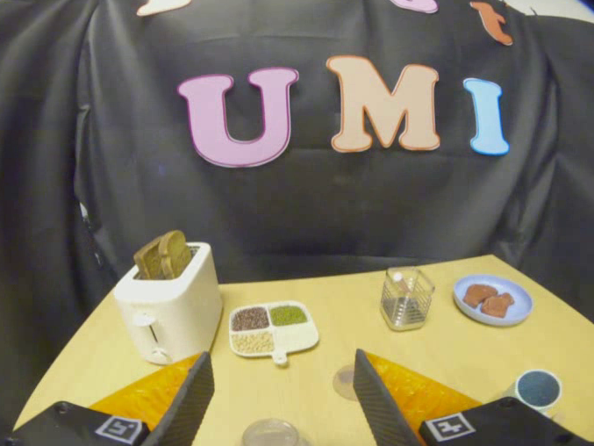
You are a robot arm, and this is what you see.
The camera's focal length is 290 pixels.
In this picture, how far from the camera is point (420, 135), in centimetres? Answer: Approx. 70.5cm
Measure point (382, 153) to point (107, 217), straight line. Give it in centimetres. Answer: Approx. 74.6cm
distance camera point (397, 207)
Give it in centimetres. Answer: Approx. 76.0cm
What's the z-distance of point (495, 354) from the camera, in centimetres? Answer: Approx. 36.2cm
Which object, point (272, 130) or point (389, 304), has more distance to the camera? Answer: Point (272, 130)
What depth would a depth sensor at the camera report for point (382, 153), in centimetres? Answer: Approx. 71.1cm
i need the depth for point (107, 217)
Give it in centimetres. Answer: Approx. 63.9cm
